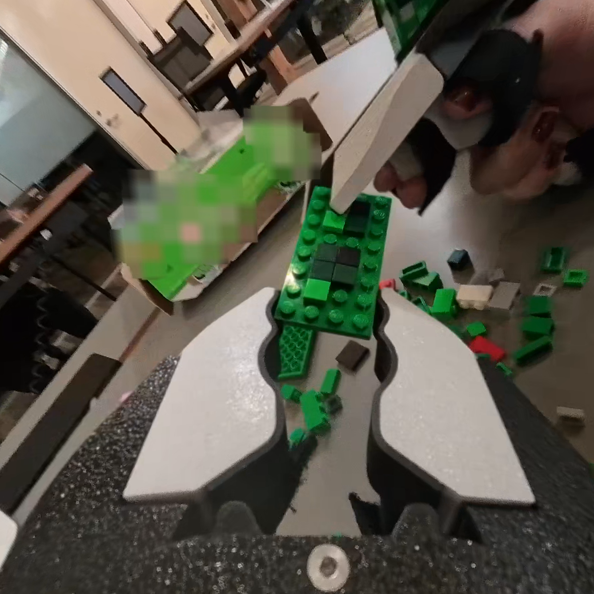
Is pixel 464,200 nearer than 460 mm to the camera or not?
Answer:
yes
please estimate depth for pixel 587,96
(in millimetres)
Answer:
Around 162 mm.
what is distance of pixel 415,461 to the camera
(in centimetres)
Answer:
Somewhere near 6 cm.
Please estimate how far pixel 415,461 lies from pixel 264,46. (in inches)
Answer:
They're about 105 in apart.
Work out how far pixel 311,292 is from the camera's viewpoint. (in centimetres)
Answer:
Roughly 12 cm from the viewpoint.
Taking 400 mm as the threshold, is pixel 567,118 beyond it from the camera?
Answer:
no
